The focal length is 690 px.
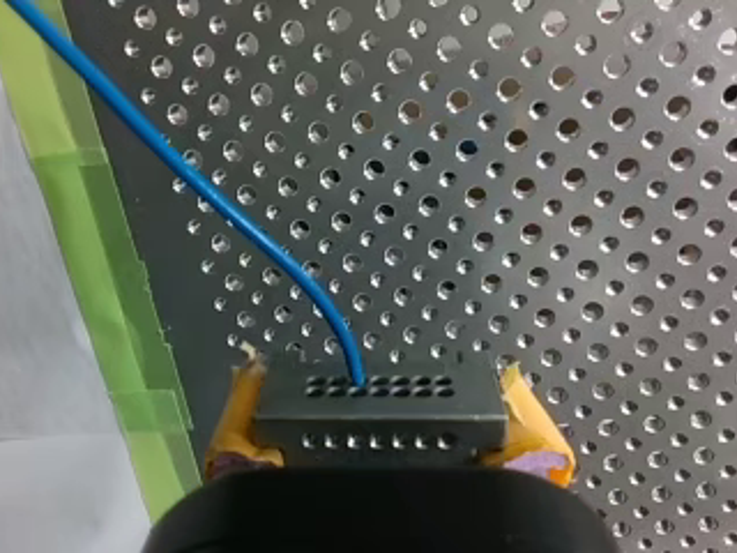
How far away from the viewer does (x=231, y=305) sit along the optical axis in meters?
0.337

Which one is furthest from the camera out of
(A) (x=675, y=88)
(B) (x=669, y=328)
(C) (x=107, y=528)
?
(C) (x=107, y=528)

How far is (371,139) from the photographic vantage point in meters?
0.294

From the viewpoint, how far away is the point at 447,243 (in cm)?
30.5

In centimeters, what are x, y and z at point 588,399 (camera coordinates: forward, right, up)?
(32.1, 10.2, -5.7)

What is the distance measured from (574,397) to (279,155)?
6.85 inches

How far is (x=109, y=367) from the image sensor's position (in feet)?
1.198

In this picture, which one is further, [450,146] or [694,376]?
[694,376]

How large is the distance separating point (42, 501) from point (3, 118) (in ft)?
0.767

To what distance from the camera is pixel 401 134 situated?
29.1 cm

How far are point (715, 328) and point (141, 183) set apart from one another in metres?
0.262

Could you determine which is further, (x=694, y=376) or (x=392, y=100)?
(x=694, y=376)

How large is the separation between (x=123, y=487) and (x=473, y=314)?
23.3 cm

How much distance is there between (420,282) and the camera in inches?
12.38

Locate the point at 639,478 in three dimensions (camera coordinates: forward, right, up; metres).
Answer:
(0.336, 0.131, -0.098)

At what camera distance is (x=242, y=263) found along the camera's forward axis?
12.92 inches

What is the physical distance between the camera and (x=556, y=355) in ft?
1.048
